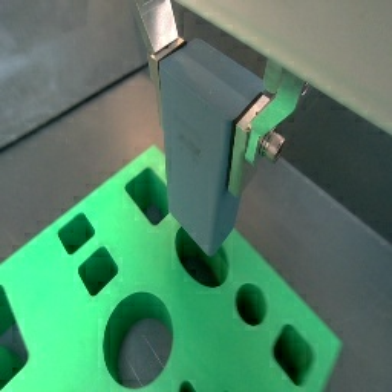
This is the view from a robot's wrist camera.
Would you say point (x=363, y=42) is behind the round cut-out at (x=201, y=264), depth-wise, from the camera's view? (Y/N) N.
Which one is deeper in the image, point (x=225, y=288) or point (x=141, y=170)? point (x=141, y=170)
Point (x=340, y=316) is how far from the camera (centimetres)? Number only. 24.4
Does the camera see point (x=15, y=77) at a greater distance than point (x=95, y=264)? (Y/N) Y.
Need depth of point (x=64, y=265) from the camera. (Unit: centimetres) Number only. 20.8
